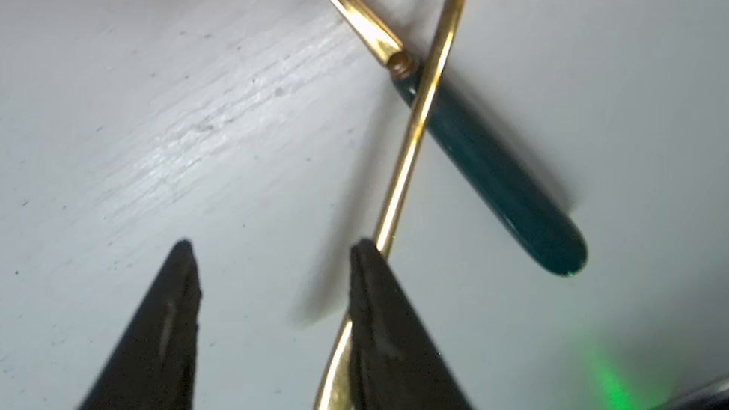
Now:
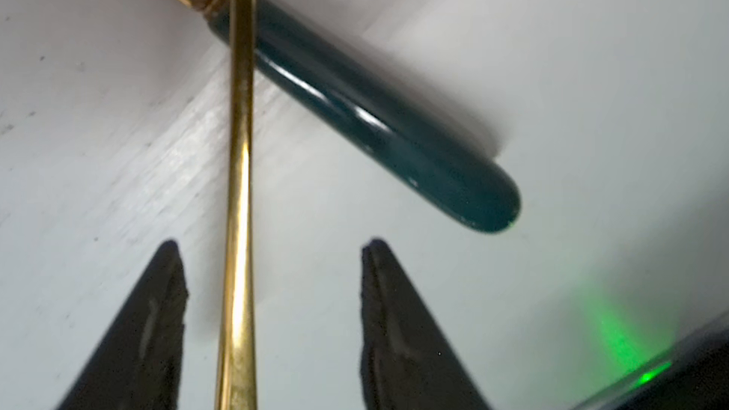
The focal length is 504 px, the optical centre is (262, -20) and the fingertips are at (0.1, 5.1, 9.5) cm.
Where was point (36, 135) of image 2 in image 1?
[227, 137]
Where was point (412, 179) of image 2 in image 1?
[511, 222]
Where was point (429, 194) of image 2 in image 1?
[521, 236]
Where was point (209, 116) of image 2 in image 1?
[359, 146]
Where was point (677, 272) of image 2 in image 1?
[682, 338]
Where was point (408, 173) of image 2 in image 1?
[509, 216]
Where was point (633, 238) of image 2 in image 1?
[653, 302]
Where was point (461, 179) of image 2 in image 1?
[547, 229]
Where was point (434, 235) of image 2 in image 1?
[512, 269]
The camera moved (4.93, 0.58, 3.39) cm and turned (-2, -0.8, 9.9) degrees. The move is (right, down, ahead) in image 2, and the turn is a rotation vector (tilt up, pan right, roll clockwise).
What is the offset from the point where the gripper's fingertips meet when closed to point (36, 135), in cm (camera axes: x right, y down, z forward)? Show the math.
In image 1: (227, 137)
Lens distortion: small
Corrected for the turn = (227, 137) rotated by (2, 0.8, -9.9) degrees = (260, 121)
Disparity in x = 260 - 36 = 224 px
Pixels from centre = 260 - 262 = -2 px
Depth = (focal length * move right - pixels from centre * move ahead) / disparity = (504 * 4.93 - (-2) * 3.39) / 224 = (2484.72 - (-6.78)) / 224 = 2491.5 / 224 = 11.1 cm
Right of the camera: about -5.0 cm
Down from the camera: about 3.2 cm
Offset = (right, down, depth) - fingertips = (-5.0, 3.2, 11.1) - (0.1, 5.1, 9.5) = (-5.1, -1.9, 1.6) cm
Between the fingers? no
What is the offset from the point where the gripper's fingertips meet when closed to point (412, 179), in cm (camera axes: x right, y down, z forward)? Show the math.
In image 1: (511, 222)
Lens distortion: small
Corrected for the turn = (511, 222) rotated by (2, 0.8, -9.9) degrees = (552, 156)
Disparity in x = 552 - 412 = 140 px
Pixels from centre = 552 - 262 = 290 px
Depth = (focal length * move right - pixels from centre * move ahead) / disparity = (504 * 4.93 - 290 * 3.39) / 140 = (2484.72 - 983.1) / 140 = 1501.62 / 140 = 10.7 cm
Right of the camera: about 3.2 cm
Down from the camera: about 3.9 cm
Offset = (right, down, depth) - fingertips = (3.2, 3.9, 10.7) - (0.1, 5.1, 9.5) = (3.1, -1.2, 1.2) cm
Between the fingers? no
